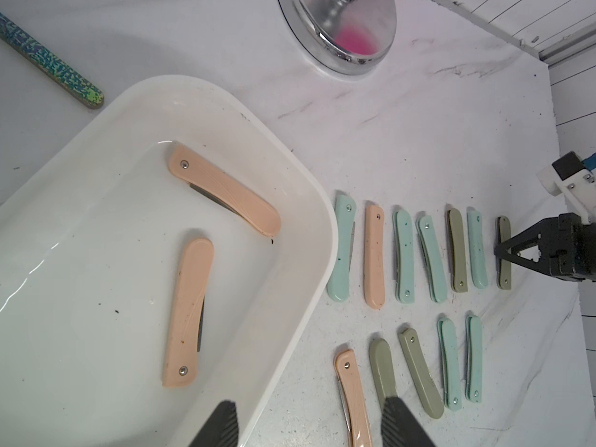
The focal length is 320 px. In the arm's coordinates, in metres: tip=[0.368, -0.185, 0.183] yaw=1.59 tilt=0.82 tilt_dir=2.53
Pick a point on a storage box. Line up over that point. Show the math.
Storage box: pixel (50, 315)
Spot straight below the gripper: (180, 340)
Offset right in the image: about -0.075 m
Offset up in the image: about 0.019 m
Image right, in the arm's axes = (cos(yaw), sin(yaw)) = (cos(1.59), sin(1.59)) = (-0.019, 1.000)
Image up, in the arm's axes = (-sin(yaw), cos(yaw)) = (-1.000, -0.019)
Move = offset right * image right + offset up * image up = -0.075 * (-0.019, 1.000) + 0.019 * (-1.000, -0.019) = (-0.018, -0.075) m
New position = tip + move = (0.368, -0.185) + (-0.018, -0.075) = (0.350, -0.260) m
Length of the move = sqrt((-0.018)^2 + (-0.075)^2) = 0.077 m
Lined up before moving (within 0.02 m)? 0.077 >= 0.02, so no
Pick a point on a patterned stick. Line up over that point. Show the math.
Patterned stick: pixel (24, 42)
Spot straight below the gripper: (180, 340)
Offset right in the image: about -0.103 m
Offset up in the image: about 0.177 m
Image right, in the arm's axes = (cos(yaw), sin(yaw)) = (cos(1.59), sin(1.59)) = (-0.019, 1.000)
Image up, in the arm's axes = (-sin(yaw), cos(yaw)) = (-1.000, -0.019)
Move = offset right * image right + offset up * image up = -0.103 * (-0.019, 1.000) + 0.177 * (-1.000, -0.019) = (-0.175, -0.106) m
New position = tip + move = (0.368, -0.185) + (-0.175, -0.106) = (0.193, -0.291) m
Length of the move = sqrt((-0.175)^2 + (-0.106)^2) = 0.205 m
Lined up before moving (within 0.02 m)? 0.205 >= 0.02, so no
